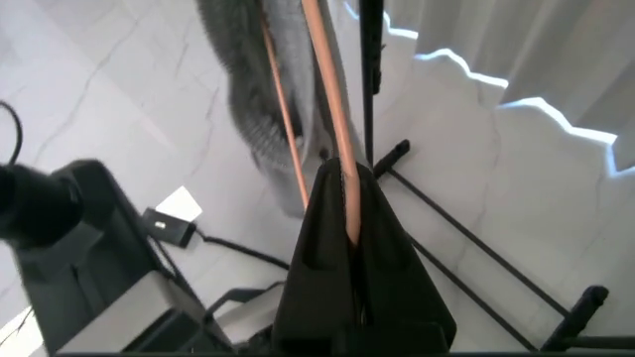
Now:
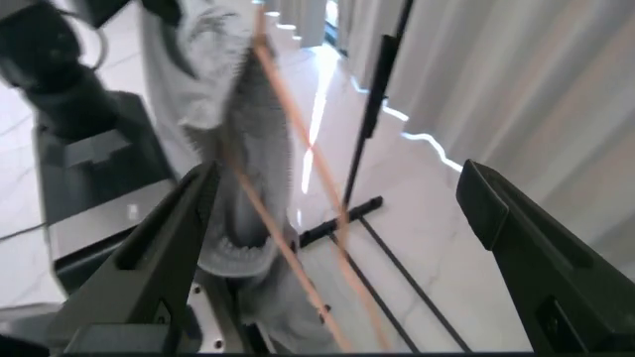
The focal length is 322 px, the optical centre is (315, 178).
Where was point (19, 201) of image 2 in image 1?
hidden
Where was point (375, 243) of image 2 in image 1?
[411, 192]
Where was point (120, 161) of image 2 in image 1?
[99, 257]
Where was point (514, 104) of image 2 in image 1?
out of view
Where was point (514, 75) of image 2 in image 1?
out of view
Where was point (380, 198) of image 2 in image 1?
[406, 142]
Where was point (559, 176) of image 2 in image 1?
[618, 66]
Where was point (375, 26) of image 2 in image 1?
out of view
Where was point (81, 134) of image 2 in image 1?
[48, 239]
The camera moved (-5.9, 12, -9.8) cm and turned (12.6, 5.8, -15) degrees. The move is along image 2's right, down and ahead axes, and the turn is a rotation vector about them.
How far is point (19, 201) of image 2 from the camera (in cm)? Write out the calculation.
Same point in image 1: hidden, so can't triangulate
Depth: about 116.3 cm
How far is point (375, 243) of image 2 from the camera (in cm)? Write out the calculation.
Same point in image 1: (411, 192)
Lens distortion: small
With the camera's turn undone = (411, 192) rotated by (-12.6, -5.8, 15) degrees = (364, 284)
Parallax in y = 284 - 243 = 41 px
Pixels from centre = 284 - 178 = 106 px
Depth = (focal length * move down - pixels from centre * move ahead) / parallax = (322 * 12 - 106 * (-9.8)) / 41 = (3864 - (-1038.8)) / 41 = 4902.8 / 41 = 119.6 cm
